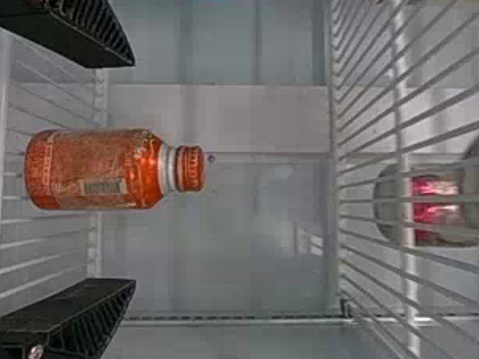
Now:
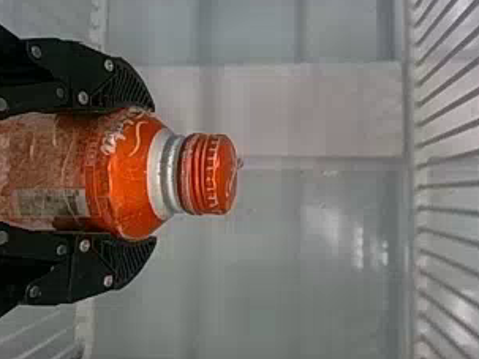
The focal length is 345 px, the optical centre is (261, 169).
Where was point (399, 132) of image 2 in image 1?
[326, 135]
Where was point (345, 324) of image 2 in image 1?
[290, 273]
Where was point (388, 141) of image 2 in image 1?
[319, 141]
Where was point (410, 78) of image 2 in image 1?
[333, 98]
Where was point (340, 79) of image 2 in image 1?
[286, 97]
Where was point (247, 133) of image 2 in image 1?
[218, 135]
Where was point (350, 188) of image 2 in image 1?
[293, 175]
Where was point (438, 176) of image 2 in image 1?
[352, 165]
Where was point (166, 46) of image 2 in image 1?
[155, 68]
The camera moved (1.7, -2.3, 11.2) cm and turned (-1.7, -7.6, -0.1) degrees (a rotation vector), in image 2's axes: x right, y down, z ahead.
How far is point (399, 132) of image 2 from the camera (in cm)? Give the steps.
Same point in image 1: (326, 135)
Lens distortion: small
With the camera's turn undone = (326, 135) rotated by (1.7, 7.6, 0.1) degrees = (375, 123)
Parallax in x = 375 - 399 = -24 px
Pixels from centre = 375 - 261 = 114 px
Depth = (focal length * move right - pixels from centre * move ahead) / parallax = (345 * 1.7 - 114 * 11.2) / (-24) = (586.5 - 1276.8) / (-24) = -690.3 / (-24) = 28.8 cm
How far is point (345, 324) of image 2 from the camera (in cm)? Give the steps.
Same point in image 1: (290, 273)
Lens distortion: small
With the camera's turn undone = (290, 273) rotated by (1.7, 7.6, 0.1) degrees = (336, 264)
Parallax in y = 264 - 324 = -60 px
Pixels from centre = 264 - 169 = 95 px
Depth = (focal length * move down - pixels from centre * move ahead) / parallax = (345 * (-2.3) - 95 * 11.2) / (-60) = (-793.5 - 1064) / (-60) = -1857.5 / (-60) = 31.0 cm
